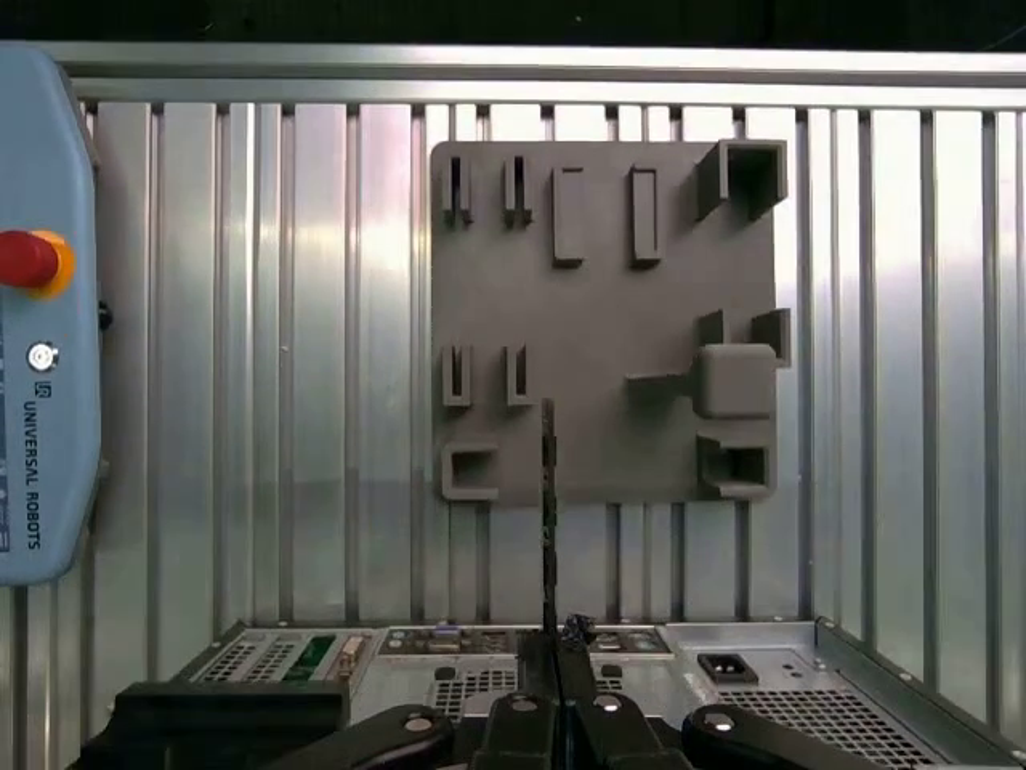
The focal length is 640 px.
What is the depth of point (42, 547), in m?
0.34
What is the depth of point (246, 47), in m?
0.38
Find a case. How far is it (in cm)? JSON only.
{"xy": [754, 676], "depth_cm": 33.6}
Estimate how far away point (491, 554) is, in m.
0.39
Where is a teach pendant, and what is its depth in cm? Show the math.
Location: (40, 321)
Edges: (55, 63), (55, 578)
Size in the image = 578 - 63 = 515 px
Actual size ≈ 28.0 cm
Distance from the camera = focal length · actual size / size in the image = 640 · 28.0 / 515 = 34.8 cm
